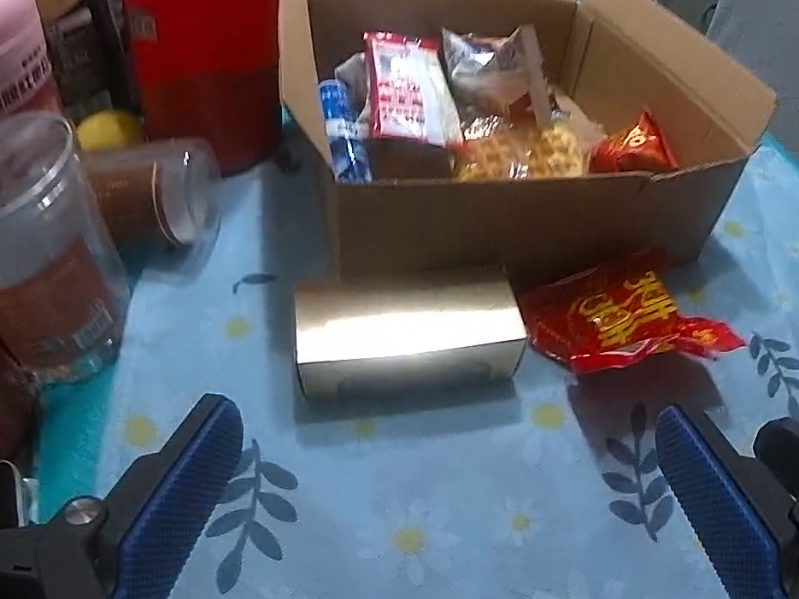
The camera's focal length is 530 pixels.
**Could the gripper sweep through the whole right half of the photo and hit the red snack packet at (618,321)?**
yes

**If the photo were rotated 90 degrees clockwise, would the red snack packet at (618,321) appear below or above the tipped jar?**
below

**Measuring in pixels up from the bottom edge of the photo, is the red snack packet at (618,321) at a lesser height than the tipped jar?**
yes

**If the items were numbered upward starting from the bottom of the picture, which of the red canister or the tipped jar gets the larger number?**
the red canister

